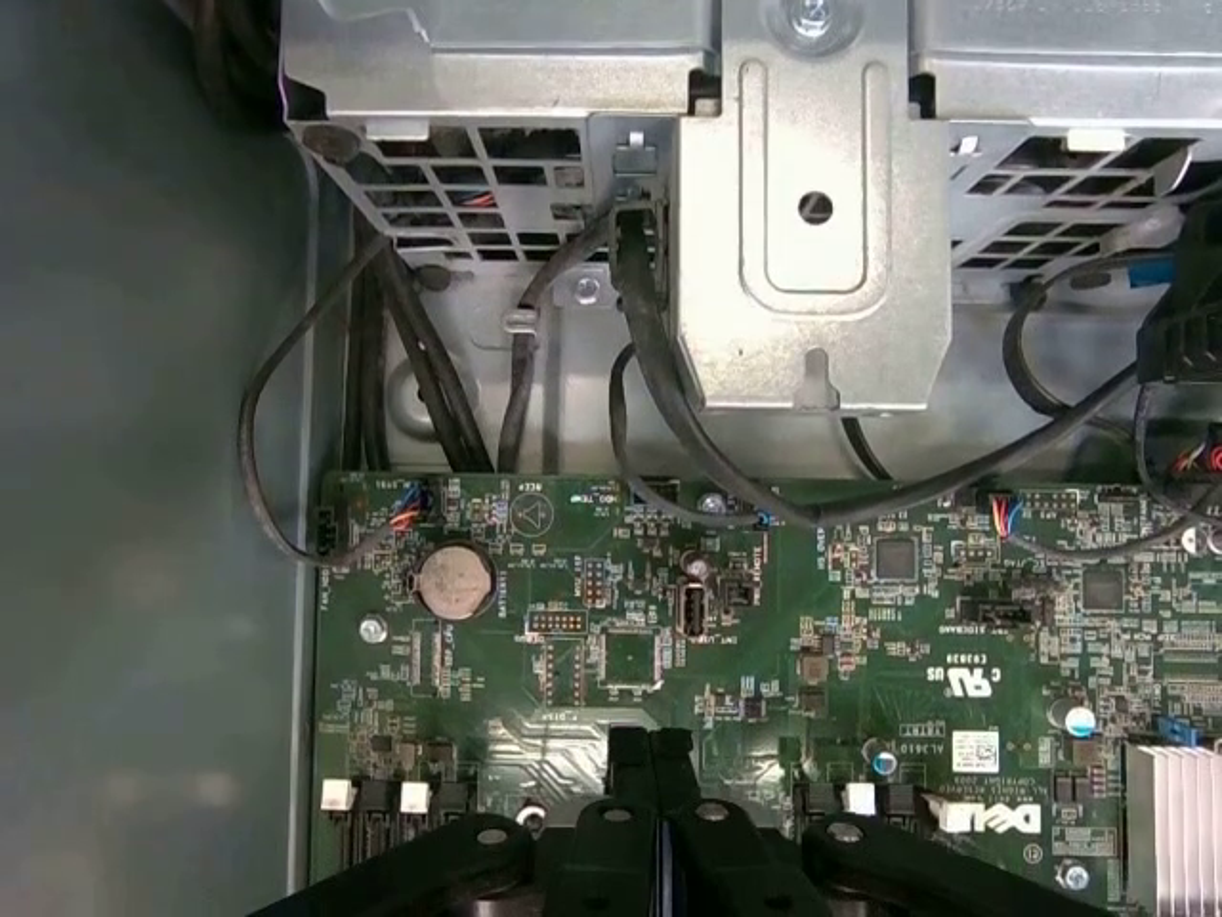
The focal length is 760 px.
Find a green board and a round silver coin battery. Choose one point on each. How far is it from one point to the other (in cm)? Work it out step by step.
Green board: pixel (631, 648), depth ≈ 21.1 cm
Round silver coin battery: pixel (455, 579), depth ≈ 20.7 cm
Difference across the image ≈ 5.2 cm
Depth difference = 21.1 − 20.7 = 0.4 cm
Distance = √(difference across the image² + depth difference²) = √(5.2² + 0.4²) = 5.2 cm
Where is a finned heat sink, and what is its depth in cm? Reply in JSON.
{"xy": [1171, 816], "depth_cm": 19.7}
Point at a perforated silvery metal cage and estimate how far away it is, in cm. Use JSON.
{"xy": [810, 211], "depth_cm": 13.4}
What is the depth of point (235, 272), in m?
0.171
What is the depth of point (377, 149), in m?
0.152
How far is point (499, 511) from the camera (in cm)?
21.4
